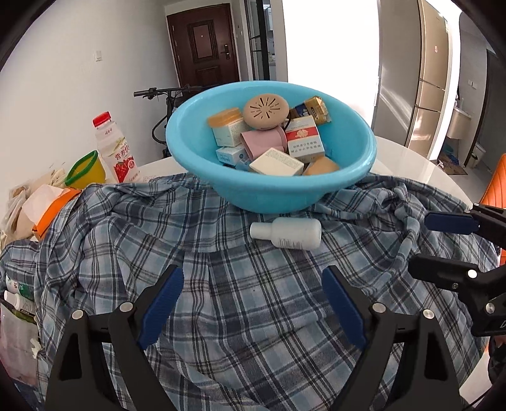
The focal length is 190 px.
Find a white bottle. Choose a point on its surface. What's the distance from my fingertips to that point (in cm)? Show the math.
Where the fingertips would meet: at (252, 264), depth ≈ 13.1 cm
White bottle: at (286, 234), depth ≈ 23.0 cm
Ahead = object depth − fingertip depth = 23.0 − 13.1 = 9.9 cm
Right of the fingertips ≈ 4.1 cm
Down from the fingertips ≈ -1.0 cm
Distance = √(ahead² + right² + down²) = √(9.9² + 4.1² + (-1.0)²) = 10.8 cm
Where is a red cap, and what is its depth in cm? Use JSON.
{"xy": [101, 119], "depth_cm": 26.3}
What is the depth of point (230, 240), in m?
0.273
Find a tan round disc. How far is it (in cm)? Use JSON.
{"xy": [266, 109], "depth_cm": 30.4}
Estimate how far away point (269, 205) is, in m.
0.252
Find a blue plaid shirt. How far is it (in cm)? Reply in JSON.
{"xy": [240, 285], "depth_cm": 22.6}
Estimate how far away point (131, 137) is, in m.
1.214
